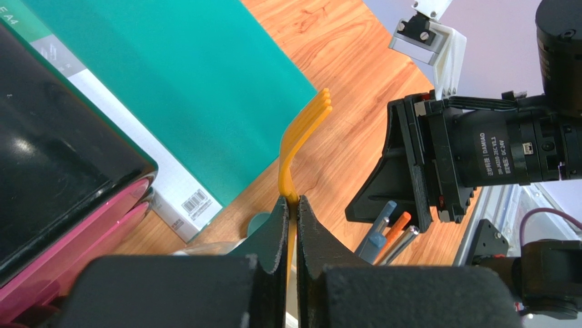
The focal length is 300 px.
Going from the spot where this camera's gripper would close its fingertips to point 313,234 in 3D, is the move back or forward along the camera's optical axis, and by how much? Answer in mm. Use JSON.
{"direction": "back", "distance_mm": 53}

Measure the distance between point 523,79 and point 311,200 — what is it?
452mm

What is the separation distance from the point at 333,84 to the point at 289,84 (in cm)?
9.3

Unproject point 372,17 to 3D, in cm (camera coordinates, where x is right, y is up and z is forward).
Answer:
(14.4, 27.8, 54.7)

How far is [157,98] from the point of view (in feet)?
1.00

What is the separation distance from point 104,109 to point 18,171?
199mm

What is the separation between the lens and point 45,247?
0.353ft

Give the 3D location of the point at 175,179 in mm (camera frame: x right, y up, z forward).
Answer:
(-119, -13, 291)

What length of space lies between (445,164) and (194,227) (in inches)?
8.90

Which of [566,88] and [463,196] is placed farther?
[463,196]

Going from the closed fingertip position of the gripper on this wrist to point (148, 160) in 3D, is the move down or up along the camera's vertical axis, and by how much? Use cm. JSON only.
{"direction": "up", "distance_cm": 2.2}

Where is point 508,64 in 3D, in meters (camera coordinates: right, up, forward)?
(0.373, 0.178, 0.510)

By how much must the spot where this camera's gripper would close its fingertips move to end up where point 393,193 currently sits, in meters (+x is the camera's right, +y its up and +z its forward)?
(0.080, -0.003, 0.090)

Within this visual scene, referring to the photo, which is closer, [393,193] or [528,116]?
[528,116]

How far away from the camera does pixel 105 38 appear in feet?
0.97

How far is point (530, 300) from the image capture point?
0.37 m

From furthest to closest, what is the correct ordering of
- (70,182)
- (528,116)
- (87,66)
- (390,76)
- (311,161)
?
(390,76), (311,161), (87,66), (528,116), (70,182)

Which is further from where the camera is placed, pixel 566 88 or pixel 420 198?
pixel 420 198

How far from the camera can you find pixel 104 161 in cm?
12.3

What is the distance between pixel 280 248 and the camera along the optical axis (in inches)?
3.33

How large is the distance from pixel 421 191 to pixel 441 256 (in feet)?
0.96

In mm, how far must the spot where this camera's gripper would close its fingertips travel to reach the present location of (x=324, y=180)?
247

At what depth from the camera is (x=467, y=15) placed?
49.2 centimetres

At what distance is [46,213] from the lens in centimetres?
10.7

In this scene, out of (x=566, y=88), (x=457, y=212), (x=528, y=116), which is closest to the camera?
(x=566, y=88)

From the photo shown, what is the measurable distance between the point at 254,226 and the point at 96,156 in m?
0.21

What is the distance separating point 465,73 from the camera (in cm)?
55.4
